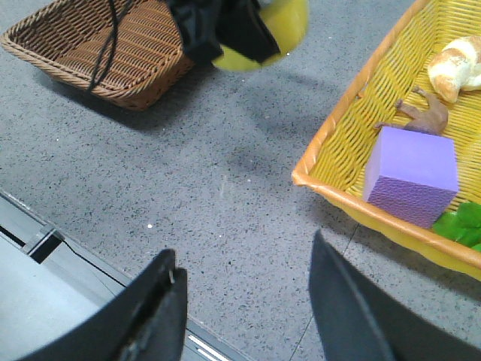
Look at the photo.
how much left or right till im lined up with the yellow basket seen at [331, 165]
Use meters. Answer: My estimate is 0.08 meters to the right.
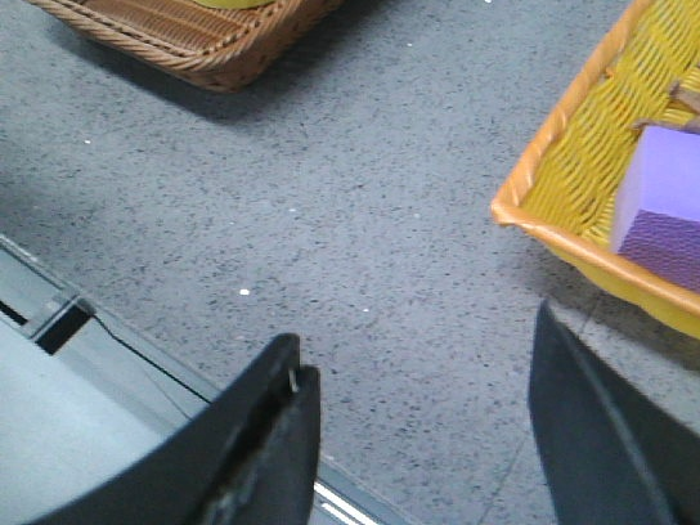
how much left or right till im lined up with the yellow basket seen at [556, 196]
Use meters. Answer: My estimate is 0.08 meters to the right.
